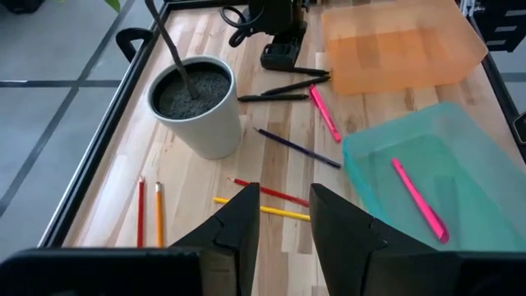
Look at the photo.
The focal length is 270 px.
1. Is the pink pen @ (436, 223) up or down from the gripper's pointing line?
In the gripper's own frame, the vertical direction toward the pink pen @ (436, 223) is down.
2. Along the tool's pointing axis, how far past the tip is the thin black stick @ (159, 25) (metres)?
Something like 0.248 m.
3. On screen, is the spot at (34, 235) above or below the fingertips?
The spot at (34, 235) appears below the fingertips in the image.
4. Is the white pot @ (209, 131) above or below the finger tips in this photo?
In the photo, the white pot @ (209, 131) is above the finger tips.
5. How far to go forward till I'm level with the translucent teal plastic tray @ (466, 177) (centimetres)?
About 27.0 cm.
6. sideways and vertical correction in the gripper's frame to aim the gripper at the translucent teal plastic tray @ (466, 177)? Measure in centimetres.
It's 29.8 cm right and 12.1 cm down.
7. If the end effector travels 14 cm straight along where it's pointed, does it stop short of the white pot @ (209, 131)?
Yes.
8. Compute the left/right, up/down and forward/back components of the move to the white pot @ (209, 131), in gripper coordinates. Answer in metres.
In the gripper frame, the offset from the fingertips to the white pot @ (209, 131) is 0.093 m left, 0.053 m down and 0.282 m forward.
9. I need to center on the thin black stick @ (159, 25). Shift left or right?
From what I can see, left.
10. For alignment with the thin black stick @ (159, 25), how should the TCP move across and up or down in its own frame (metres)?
It's 0.136 m left and 0.088 m up in the gripper's frame.
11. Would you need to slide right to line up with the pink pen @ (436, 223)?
Yes.
